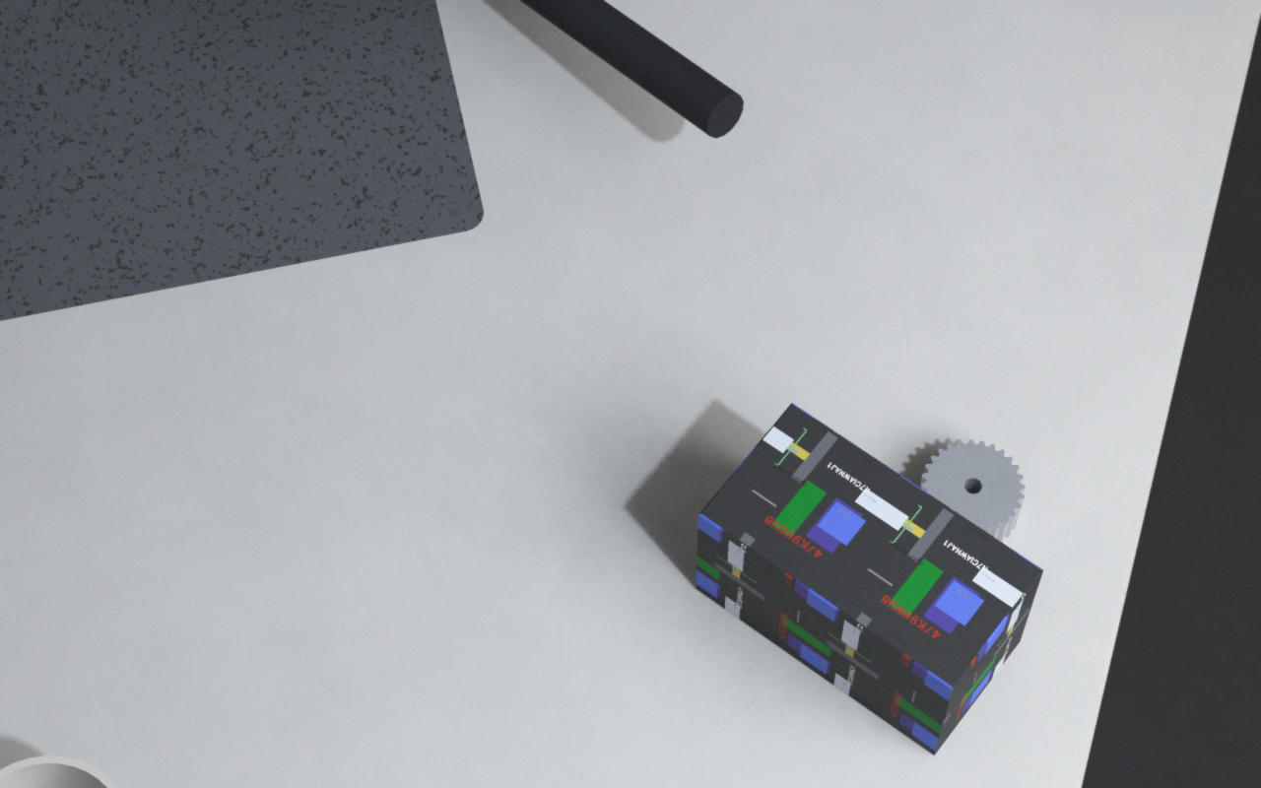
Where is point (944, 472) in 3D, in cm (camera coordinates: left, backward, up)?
(-13.1, -108.8, -3.3)

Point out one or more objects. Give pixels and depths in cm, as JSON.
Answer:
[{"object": "box", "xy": [864, 577], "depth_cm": 100.8}]

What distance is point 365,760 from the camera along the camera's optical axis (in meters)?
1.054

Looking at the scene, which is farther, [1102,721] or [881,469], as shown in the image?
[1102,721]

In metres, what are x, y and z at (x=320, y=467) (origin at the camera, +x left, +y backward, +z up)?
(0.133, -1.115, -0.032)

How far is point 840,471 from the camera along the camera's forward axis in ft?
3.376

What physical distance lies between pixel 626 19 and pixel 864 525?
270mm

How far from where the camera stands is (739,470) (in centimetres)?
103.0

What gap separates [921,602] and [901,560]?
0.061ft

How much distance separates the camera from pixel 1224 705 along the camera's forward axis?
1.870 meters

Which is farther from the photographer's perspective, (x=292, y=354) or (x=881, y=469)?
(x=292, y=354)

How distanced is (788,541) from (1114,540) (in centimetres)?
16.4

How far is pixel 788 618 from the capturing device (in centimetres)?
104.2

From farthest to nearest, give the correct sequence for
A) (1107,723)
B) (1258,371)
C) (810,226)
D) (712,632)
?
(1258,371) → (1107,723) → (810,226) → (712,632)

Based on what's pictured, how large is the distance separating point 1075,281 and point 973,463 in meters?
0.115

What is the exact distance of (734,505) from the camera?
1022 millimetres

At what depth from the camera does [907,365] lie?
44.71 inches

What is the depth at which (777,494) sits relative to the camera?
1024 mm
